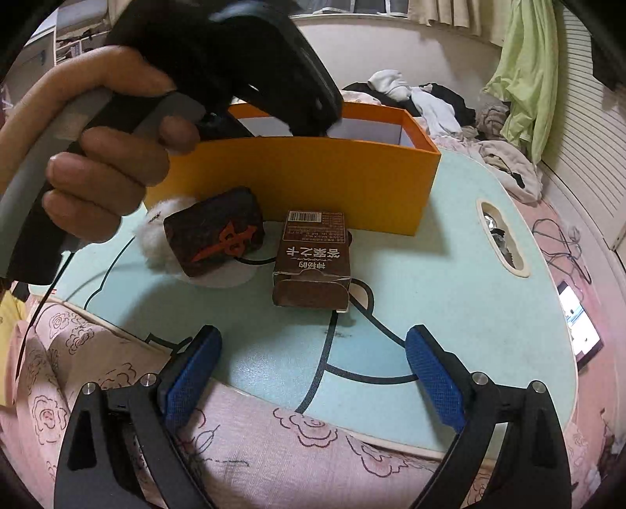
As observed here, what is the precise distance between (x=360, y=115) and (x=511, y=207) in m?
0.20

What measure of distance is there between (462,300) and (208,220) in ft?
0.52

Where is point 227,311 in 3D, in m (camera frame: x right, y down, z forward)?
(-0.047, 0.027, 0.128)

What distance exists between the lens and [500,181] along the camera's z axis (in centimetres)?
53.6

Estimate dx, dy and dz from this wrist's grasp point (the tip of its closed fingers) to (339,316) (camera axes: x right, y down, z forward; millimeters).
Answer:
(13, -8, -4)

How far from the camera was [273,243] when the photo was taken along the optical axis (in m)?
0.16

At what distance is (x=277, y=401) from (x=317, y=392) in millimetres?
19

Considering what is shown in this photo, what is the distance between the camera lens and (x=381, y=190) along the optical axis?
0.464 ft

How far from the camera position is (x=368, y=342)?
115 millimetres

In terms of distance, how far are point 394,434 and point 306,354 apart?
0.189ft

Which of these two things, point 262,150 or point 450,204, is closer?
point 262,150

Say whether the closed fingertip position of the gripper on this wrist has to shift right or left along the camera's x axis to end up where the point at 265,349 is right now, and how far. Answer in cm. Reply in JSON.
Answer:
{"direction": "left", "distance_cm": 2.4}

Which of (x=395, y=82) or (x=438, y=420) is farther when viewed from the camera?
(x=395, y=82)

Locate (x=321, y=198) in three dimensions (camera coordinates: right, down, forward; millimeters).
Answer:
(6, -42, 152)

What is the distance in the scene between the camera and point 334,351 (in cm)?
11.2

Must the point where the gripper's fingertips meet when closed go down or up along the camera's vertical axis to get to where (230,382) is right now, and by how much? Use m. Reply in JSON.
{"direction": "down", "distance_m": 0.021}

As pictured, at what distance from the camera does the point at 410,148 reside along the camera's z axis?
0.12 meters

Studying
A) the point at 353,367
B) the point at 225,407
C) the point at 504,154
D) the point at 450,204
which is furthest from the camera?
the point at 504,154

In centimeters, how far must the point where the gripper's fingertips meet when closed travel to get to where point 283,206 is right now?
8.4

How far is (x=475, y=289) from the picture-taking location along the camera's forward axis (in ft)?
0.44

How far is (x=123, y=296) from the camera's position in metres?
0.13

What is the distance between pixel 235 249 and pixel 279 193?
0.153ft

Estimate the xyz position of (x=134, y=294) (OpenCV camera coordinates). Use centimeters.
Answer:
(-12.3, 2.2, 13.4)

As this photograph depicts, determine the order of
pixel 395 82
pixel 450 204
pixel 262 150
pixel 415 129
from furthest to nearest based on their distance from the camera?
pixel 395 82 → pixel 450 204 → pixel 415 129 → pixel 262 150

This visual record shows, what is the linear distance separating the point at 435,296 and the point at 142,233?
0.20 m

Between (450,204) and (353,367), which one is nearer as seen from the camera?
(353,367)

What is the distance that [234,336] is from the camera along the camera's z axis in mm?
118
